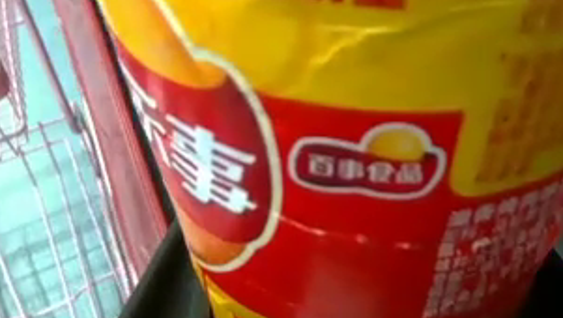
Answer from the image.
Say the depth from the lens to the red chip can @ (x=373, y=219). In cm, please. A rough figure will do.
Estimated at 6 cm.

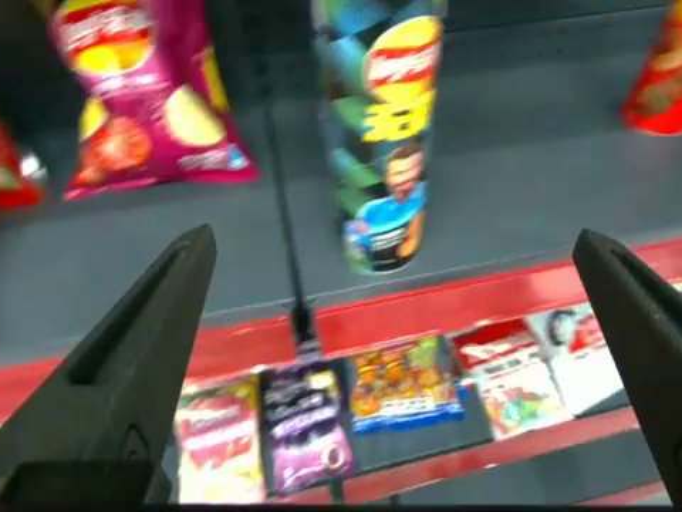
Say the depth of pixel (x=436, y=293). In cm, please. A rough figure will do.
Estimated at 33 cm.

